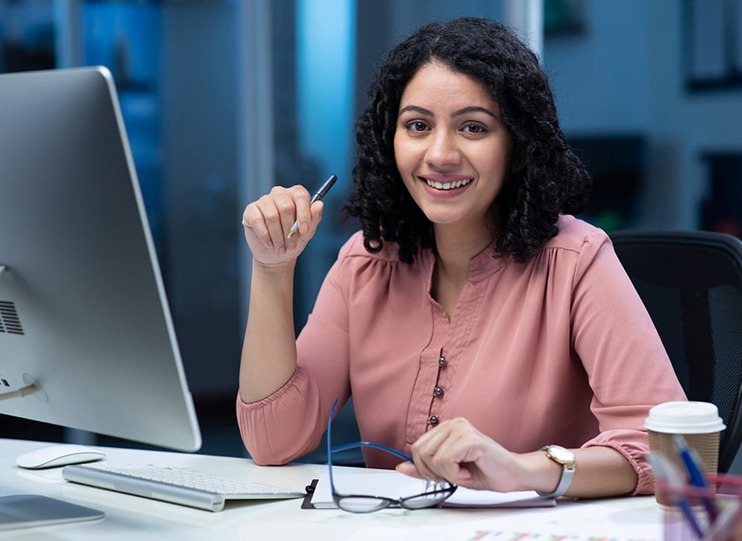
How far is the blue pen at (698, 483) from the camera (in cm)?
190.1
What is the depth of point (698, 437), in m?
2.104
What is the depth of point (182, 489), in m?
2.261
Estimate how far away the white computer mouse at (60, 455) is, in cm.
243.6
